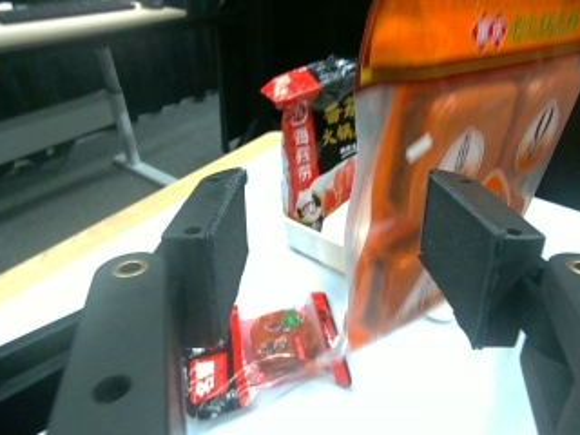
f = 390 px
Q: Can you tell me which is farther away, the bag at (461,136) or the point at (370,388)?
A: Given the bag at (461,136) and the point at (370,388), the farther one from the lens is the point at (370,388).
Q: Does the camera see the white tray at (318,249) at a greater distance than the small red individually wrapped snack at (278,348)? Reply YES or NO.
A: YES.
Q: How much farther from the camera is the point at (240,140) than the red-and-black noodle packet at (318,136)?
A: In this image, the point at (240,140) is behind the red-and-black noodle packet at (318,136) by roughly 131.8cm.
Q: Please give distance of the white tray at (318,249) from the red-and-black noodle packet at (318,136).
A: The straight-line distance between the white tray at (318,249) and the red-and-black noodle packet at (318,136) is 12.2cm.
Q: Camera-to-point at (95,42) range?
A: In this image, the depth of the point at (95,42) is roughly 117.5cm.
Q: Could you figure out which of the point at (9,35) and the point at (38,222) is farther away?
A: Of the point at (9,35) and the point at (38,222), the camera is farther from the point at (38,222).
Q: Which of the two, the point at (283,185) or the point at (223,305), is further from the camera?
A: In this photo, of the point at (283,185) and the point at (223,305), the more distant one is the point at (283,185).
